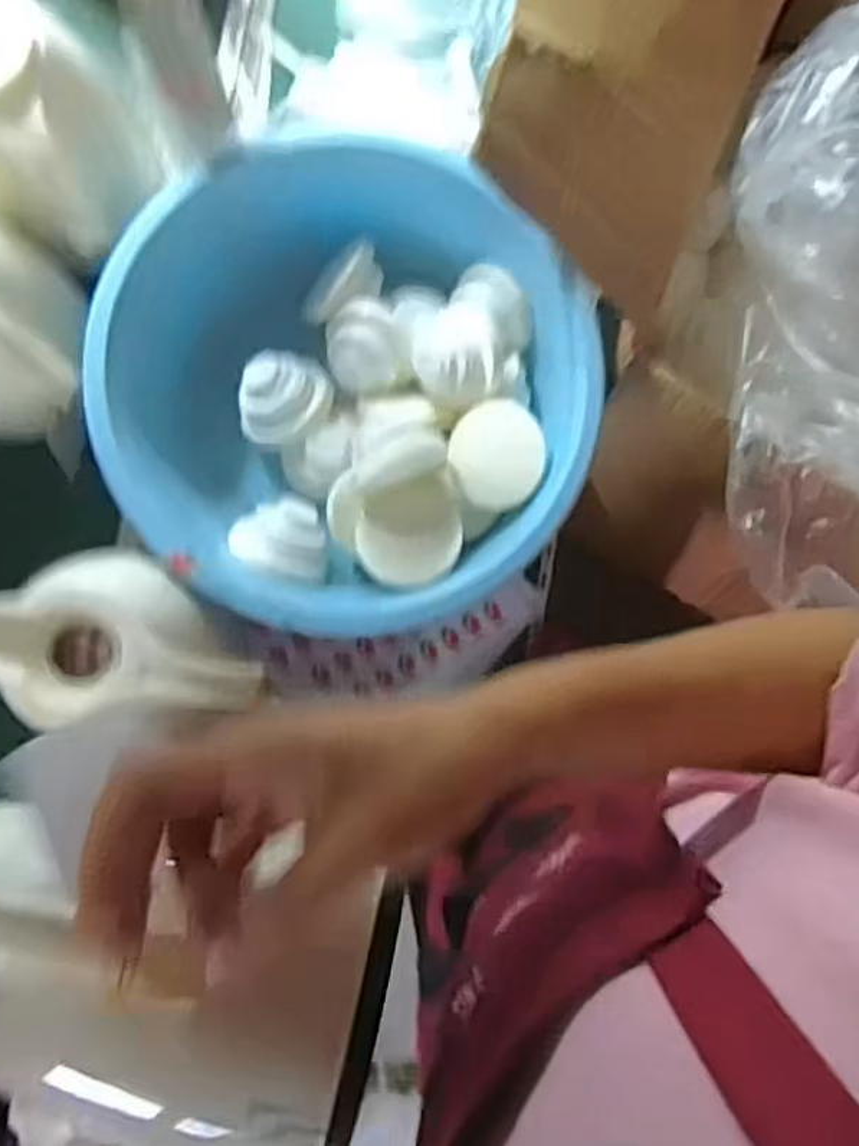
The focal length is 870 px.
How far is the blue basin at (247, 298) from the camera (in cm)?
68.1
